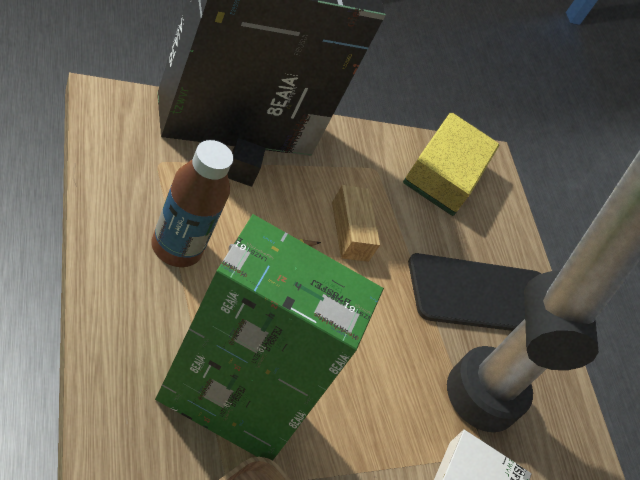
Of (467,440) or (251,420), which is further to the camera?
(467,440)

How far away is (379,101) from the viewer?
2271 mm

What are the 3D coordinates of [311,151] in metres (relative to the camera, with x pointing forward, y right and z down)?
(0.948, -0.009, -0.091)

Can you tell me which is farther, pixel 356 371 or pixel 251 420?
pixel 356 371

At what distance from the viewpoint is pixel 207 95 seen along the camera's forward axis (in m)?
0.860

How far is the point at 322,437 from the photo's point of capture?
76.0 cm

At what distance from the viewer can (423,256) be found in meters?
0.914

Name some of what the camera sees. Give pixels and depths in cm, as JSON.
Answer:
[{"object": "box", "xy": [268, 339], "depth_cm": 62.3}, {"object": "bottle", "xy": [193, 205], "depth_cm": 74.7}]

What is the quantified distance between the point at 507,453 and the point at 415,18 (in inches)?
74.90

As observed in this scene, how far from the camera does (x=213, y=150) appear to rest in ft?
2.415

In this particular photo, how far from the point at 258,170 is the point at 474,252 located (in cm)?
24.4

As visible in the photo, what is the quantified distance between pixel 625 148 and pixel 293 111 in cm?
185.1

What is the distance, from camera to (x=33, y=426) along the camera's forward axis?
4.827 ft

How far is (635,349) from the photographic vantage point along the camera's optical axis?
2070 millimetres

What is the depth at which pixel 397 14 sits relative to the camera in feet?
8.279

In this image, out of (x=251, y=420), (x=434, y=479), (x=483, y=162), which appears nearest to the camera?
(x=251, y=420)

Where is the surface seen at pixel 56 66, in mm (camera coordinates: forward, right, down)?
(1955, -557, -366)

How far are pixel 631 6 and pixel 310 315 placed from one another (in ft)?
9.066
